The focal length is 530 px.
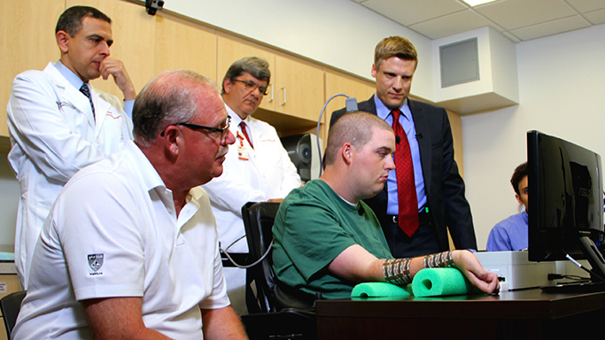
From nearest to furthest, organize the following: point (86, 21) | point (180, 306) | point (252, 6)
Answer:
1. point (180, 306)
2. point (86, 21)
3. point (252, 6)

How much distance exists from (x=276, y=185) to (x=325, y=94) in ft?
5.20

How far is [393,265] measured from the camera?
128 cm

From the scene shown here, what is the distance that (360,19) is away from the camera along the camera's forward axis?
183 inches

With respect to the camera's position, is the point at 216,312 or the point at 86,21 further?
the point at 86,21

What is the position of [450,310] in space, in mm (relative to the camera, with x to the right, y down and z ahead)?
(260, 247, 937)

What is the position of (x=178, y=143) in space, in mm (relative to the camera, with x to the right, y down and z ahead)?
(-278, -58, 1193)

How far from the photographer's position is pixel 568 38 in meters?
5.20

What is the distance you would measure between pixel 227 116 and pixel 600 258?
1.07 meters

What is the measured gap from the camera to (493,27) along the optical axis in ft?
16.8

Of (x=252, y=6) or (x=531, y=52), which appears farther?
(x=531, y=52)

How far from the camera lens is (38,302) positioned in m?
1.07

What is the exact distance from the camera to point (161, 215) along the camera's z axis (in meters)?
1.16

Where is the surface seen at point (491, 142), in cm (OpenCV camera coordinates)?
(198, -29, 561)

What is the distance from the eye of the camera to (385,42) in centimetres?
237

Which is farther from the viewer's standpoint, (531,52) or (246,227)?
(531,52)

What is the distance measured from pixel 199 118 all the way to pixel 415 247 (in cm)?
120

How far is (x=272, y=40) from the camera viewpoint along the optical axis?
3.85 meters

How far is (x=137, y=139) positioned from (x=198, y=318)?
17.1 inches

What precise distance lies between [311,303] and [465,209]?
96 cm

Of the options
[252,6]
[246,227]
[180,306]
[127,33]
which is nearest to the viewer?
[180,306]

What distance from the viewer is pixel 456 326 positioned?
0.93 m

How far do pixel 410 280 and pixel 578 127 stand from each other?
450 centimetres
